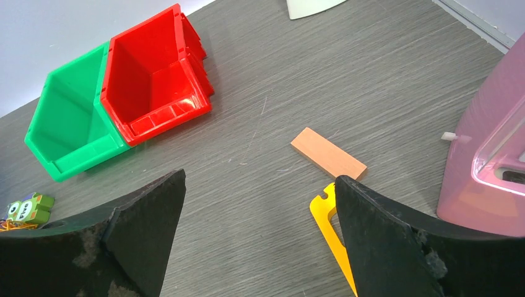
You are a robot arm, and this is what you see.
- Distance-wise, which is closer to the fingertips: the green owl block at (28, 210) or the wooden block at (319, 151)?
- the wooden block
